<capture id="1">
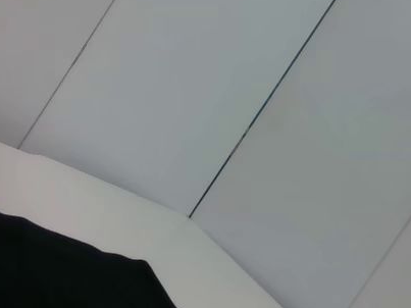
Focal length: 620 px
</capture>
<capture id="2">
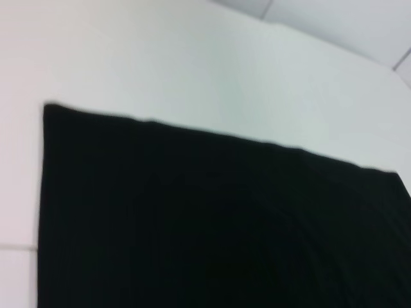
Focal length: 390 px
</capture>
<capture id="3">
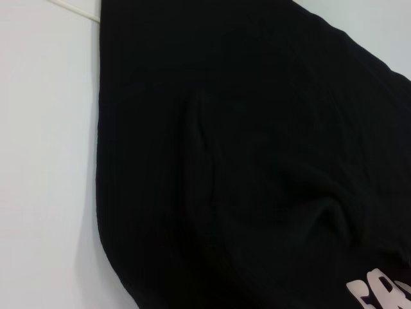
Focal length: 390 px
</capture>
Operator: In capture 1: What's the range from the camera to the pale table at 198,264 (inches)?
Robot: I'd say 38.8 inches.
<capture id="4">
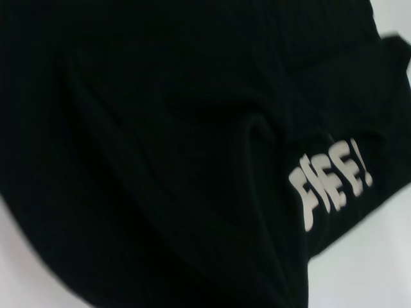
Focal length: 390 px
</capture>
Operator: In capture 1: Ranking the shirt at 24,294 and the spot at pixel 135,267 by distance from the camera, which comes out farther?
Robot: That's the spot at pixel 135,267.
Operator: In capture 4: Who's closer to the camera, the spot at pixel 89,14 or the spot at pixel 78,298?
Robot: That would be the spot at pixel 78,298.
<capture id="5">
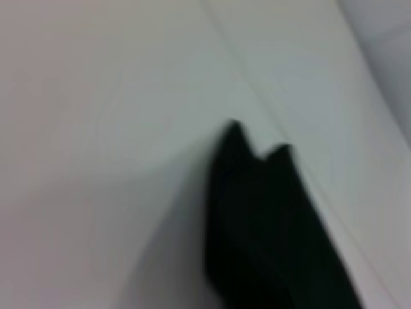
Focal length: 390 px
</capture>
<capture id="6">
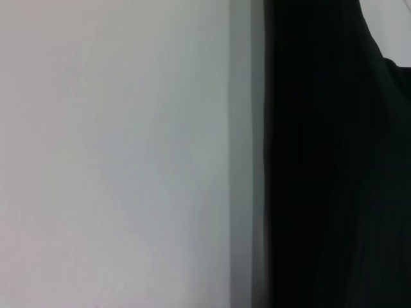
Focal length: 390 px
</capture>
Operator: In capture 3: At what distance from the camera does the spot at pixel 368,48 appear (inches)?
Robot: About 22.0 inches.
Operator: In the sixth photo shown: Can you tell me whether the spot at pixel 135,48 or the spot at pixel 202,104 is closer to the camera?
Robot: The spot at pixel 135,48 is nearer.
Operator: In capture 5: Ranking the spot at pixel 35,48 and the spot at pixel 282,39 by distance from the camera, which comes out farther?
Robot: The spot at pixel 282,39 is further.
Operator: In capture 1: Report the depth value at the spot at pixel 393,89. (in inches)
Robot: 41.5 inches or so.
